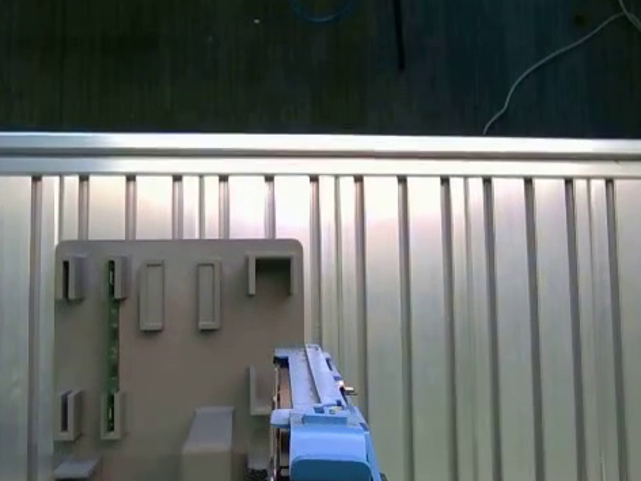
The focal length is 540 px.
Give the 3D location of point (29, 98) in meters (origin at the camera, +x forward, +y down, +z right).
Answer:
(1.212, -0.330, -0.676)

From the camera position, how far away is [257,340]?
0.45m

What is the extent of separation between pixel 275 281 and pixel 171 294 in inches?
3.39

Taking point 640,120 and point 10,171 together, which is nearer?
point 10,171

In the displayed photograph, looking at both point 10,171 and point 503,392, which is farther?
point 503,392

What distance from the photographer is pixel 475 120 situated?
1.37 m

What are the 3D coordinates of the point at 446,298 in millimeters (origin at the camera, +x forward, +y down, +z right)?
(484, 52, 111)

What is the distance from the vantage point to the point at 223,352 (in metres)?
0.44

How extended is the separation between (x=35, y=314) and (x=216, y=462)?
0.23m

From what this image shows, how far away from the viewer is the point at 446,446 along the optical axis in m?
0.47

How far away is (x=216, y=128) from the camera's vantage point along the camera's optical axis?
1267mm

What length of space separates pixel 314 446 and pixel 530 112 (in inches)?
56.81

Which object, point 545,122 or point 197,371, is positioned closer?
point 197,371

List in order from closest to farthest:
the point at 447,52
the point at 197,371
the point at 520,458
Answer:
the point at 197,371
the point at 520,458
the point at 447,52

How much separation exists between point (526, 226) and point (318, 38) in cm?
98.0

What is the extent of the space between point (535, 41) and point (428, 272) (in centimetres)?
117.8

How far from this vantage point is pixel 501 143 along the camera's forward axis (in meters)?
0.50

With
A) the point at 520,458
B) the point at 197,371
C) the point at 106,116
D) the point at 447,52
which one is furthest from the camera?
the point at 447,52

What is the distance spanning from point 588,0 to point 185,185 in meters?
1.42

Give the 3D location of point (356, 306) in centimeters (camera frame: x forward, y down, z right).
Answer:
(47.1, 5.8, 3.1)

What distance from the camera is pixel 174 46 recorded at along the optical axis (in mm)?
1276

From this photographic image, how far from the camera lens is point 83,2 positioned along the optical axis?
125.7cm

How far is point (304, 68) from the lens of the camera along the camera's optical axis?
4.325 ft
